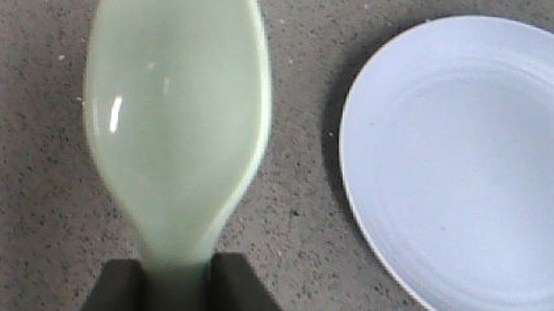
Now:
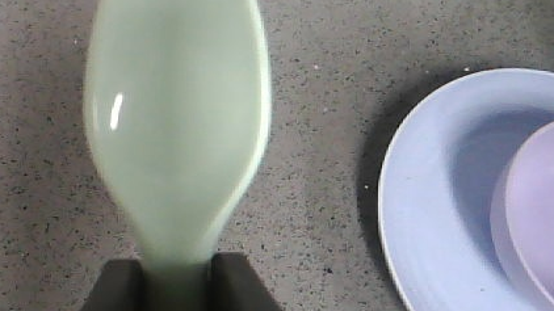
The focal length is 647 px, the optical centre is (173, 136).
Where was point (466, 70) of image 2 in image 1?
[426, 20]
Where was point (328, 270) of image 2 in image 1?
[294, 213]
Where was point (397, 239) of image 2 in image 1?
[359, 180]
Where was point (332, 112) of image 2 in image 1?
[298, 63]
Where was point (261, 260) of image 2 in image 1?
hidden
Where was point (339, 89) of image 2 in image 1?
[304, 42]
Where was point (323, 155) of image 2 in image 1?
[289, 104]
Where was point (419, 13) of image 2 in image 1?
out of view
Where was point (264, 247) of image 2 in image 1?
hidden
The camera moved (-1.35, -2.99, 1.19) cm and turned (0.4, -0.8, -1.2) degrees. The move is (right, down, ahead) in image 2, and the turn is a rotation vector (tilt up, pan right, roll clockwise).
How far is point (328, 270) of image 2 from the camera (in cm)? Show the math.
Same point in image 1: (294, 213)
Lens distortion: small
Without the rotation = (294, 213) rotated by (-0.4, 0.8, 1.2) degrees = (302, 220)
Shift in y = 220 - 270 = -50 px
Pixels from centre = 220 - 136 = 84 px
Depth = (focal length * move down - pixels from centre * move ahead) / shift = (647 * (-2.99) - 84 * 1.19) / (-50) = (-1934.53 - 99.96) / (-50) = -2034.49 / (-50) = 40.7 cm
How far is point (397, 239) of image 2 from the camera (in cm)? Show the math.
Same point in image 1: (359, 180)
Lens distortion: small
Without the rotation = (359, 180) rotated by (-0.4, 0.8, 1.2) degrees = (368, 189)
Shift in y = 189 - 239 = -50 px
Pixels from centre = 189 - 136 = 53 px
Depth = (focal length * move down - pixels from centre * move ahead) / shift = (647 * (-2.99) - 53 * 1.19) / (-50) = (-1934.53 - 63.07) / (-50) = -1997.6 / (-50) = 40.0 cm
